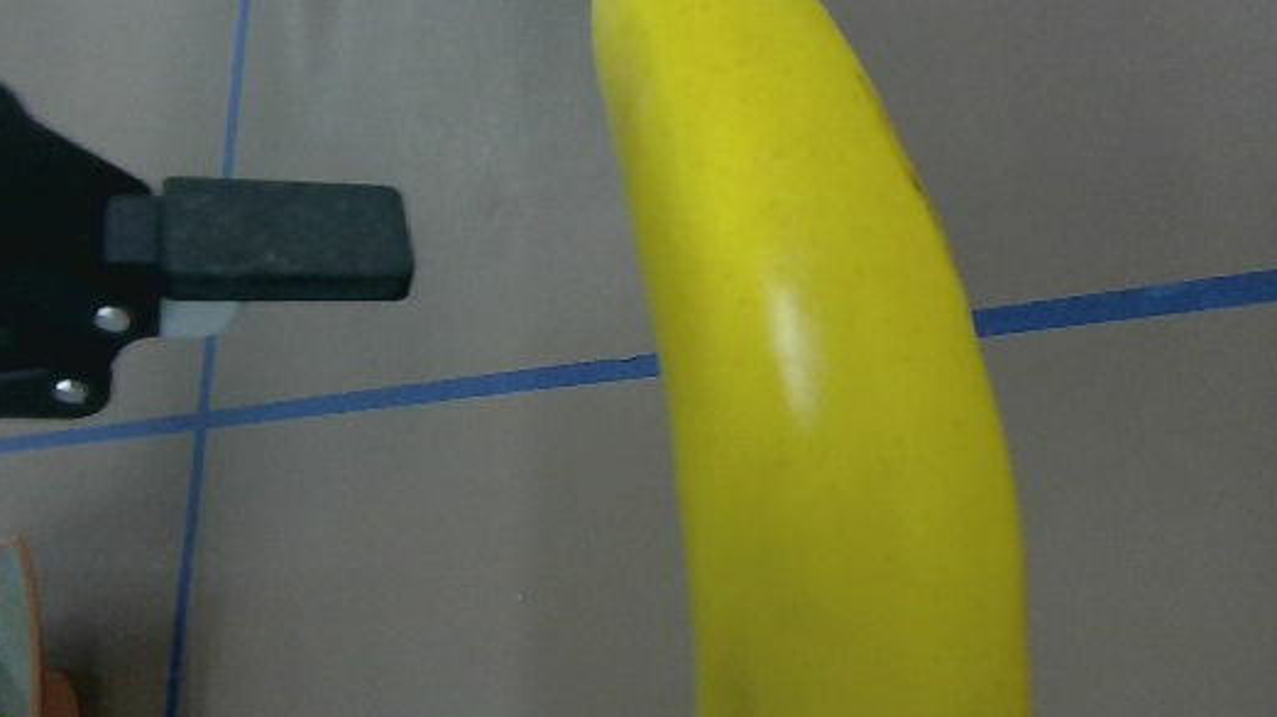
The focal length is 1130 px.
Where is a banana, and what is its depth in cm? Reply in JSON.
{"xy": [840, 444], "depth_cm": 10.4}
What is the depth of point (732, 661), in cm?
10.9
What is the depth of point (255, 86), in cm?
70.0
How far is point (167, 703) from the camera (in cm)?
62.2
